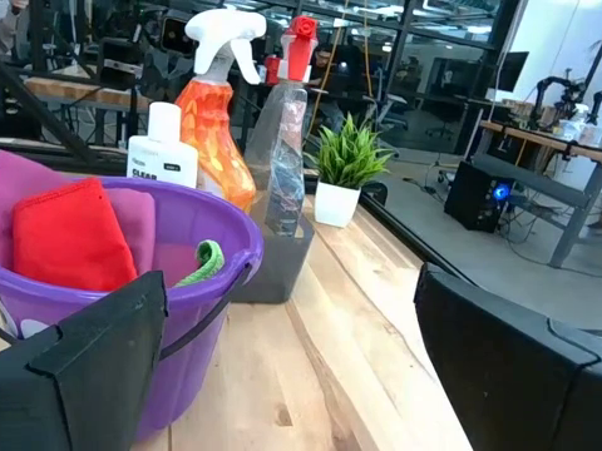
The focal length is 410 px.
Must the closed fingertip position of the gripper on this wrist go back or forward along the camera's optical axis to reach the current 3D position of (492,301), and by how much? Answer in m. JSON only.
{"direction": "back", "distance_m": 0.022}

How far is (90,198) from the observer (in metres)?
0.229

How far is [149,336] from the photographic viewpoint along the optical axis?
0.090 meters

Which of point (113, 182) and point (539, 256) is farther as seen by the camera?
point (539, 256)

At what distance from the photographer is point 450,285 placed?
9.7 cm

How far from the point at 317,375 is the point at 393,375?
70 millimetres

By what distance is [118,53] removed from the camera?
506 mm

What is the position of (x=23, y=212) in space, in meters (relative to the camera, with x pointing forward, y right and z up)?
(0.215, -0.157, 0.007)

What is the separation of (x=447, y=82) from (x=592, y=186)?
98.07 inches

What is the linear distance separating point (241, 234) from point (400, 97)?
204.39 inches

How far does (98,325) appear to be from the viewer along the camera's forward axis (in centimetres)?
7.1

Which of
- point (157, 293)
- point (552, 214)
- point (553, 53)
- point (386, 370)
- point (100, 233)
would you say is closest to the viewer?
point (157, 293)

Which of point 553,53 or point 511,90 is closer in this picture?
point 511,90

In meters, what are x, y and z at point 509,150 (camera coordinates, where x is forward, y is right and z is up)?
(3.641, 1.757, 0.634)

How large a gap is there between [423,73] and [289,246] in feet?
16.788

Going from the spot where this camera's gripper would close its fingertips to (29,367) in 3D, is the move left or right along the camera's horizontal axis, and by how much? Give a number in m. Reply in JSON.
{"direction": "left", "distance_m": 0.039}

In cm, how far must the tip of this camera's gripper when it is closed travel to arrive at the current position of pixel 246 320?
29.9

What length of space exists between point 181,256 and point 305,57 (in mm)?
241

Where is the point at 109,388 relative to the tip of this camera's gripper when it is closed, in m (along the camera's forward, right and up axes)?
(-0.038, -0.034, -0.012)

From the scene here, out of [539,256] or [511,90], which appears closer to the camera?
[539,256]

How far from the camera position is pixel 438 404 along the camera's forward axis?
34.7 cm

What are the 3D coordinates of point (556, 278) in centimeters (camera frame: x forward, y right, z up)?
(287.0, 167.8, -35.3)

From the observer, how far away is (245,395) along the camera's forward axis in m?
0.308

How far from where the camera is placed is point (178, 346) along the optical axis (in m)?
0.208

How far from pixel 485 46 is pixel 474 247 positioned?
2.917 metres

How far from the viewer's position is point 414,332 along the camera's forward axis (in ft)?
1.434

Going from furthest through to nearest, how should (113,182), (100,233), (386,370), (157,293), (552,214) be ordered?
(552,214)
(386,370)
(113,182)
(100,233)
(157,293)
